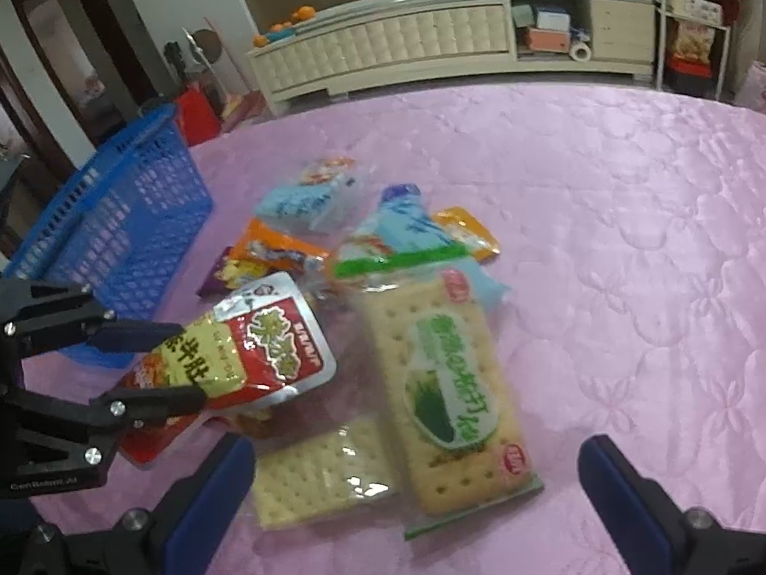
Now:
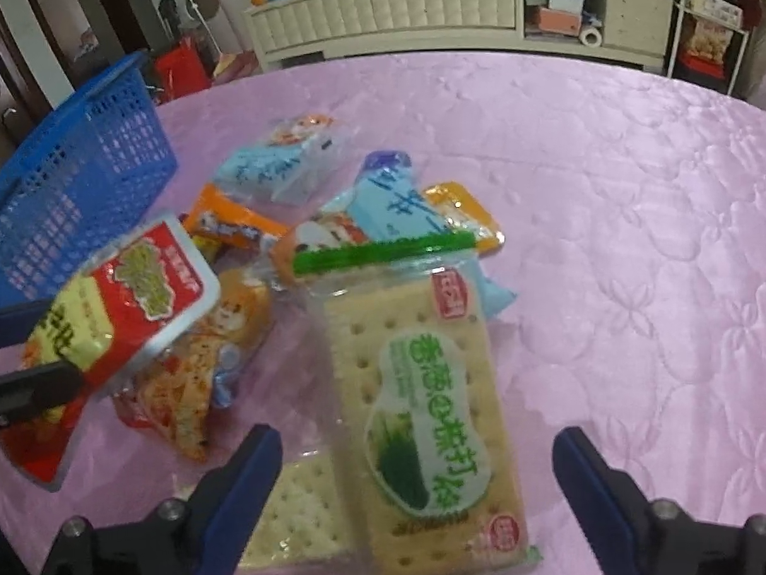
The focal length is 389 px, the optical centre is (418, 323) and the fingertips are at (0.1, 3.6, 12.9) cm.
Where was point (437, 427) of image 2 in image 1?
[455, 379]
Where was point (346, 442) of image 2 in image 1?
[388, 397]
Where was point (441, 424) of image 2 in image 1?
[459, 376]
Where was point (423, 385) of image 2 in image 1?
[442, 349]
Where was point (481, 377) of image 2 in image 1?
[484, 343]
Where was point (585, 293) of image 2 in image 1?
[568, 283]
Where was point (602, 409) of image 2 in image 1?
[587, 371]
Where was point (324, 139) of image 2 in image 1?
[348, 178]
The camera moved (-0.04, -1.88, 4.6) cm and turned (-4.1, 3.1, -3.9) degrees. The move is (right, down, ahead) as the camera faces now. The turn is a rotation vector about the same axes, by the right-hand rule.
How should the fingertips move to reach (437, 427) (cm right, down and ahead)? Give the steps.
In image 1: (455, 379)
Lens distortion: small
Without the rotation = (455, 379) rotated by (4.1, -3.1, 3.9) degrees = (431, 352)
Disparity in y = 352 − 427 = -75 px
Pixels from centre = 352 − 323 = 29 px
Depth = (focal length × move down − pixels from centre × move ahead) ÷ disparity = (389 × (-1.88) − 29 × 4.6) ÷ (-75) = (-731.32 − 133.4) ÷ (-75) = -864.72 ÷ (-75) = 11.5 cm
Right of the camera = (x − centre x) × depth ÷ focal length = (437 − 418) × 11.5 ÷ 389 = 0.6 cm
Down from the camera = (y − centre y) × depth ÷ focal length = (427 − 323) × 11.5 ÷ 389 = 3.1 cm
From the fingertips = (right, down, depth) − fingertips = (0.6, 3.1, 11.5) − (0.1, 3.6, 12.9) = (0.5, -0.5, -1.4) cm
Between the fingers? yes
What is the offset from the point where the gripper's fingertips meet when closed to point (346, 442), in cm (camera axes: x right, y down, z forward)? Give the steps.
In image 1: (388, 397)
Lens distortion: small
Without the rotation = (388, 397) rotated by (4.1, -3.1, 3.9) degrees = (363, 366)
Disparity in y = 366 − 442 = -76 px
Pixels from centre = 366 − 323 = 43 px
Depth = (focal length × move down − pixels from centre × move ahead) ÷ disparity = (389 × (-1.88) − 43 × 4.6) ÷ (-76) = (-731.32 − 197.8) ÷ (-76) = -929.12 ÷ (-76) = 12.2 cm
Right of the camera ≈ -2.4 cm
Down from the camera ≈ 3.9 cm
From the fingertips = (right, down, depth) − fingertips = (-2.4, 3.9, 12.2) − (0.1, 3.6, 12.9) = (-2.5, 0.3, -0.7) cm
Between the fingers? maybe
